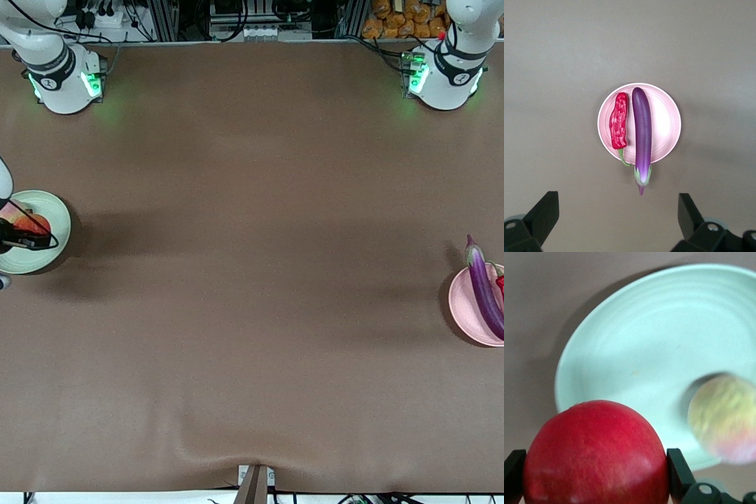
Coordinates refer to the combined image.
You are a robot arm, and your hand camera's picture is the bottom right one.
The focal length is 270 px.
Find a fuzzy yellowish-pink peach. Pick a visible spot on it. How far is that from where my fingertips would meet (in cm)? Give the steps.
Where the fingertips would meet: at (597, 457), depth ~ 16.4 cm
Fuzzy yellowish-pink peach: at (733, 418), depth ~ 22.7 cm
Forward = object depth - fingertip depth = 22.7 - 16.4 = 6.3 cm
Right of the fingertips ~ 11.1 cm
Down from the fingertips ~ -1.0 cm
Straight-line distance = sqrt(forward**2 + right**2 + down**2) = sqrt(6.3**2 + 11.1**2 + (-1.0)**2) = 12.8 cm
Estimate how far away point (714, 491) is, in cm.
10.6
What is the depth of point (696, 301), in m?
0.222
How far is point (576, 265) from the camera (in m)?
0.205
